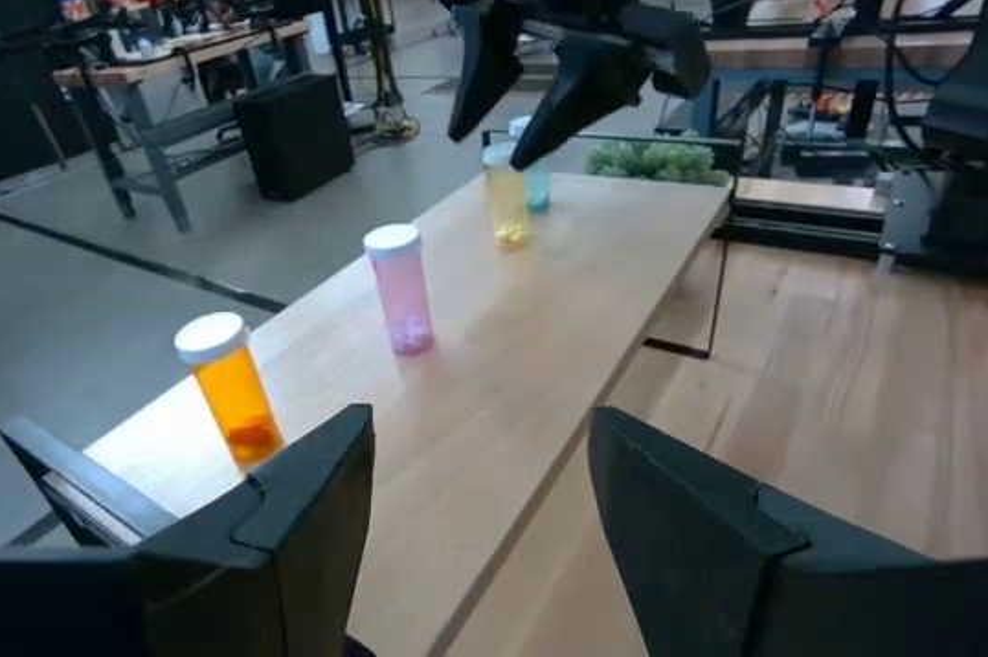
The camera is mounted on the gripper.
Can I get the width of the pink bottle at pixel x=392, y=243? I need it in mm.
It's about 23 mm across.
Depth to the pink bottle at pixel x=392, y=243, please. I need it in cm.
I'd say 27.1 cm.
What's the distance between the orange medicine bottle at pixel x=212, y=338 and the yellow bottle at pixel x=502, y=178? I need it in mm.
About 198 mm apart.
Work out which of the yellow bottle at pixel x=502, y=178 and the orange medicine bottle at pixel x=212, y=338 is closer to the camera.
It looks like the orange medicine bottle is nearer.
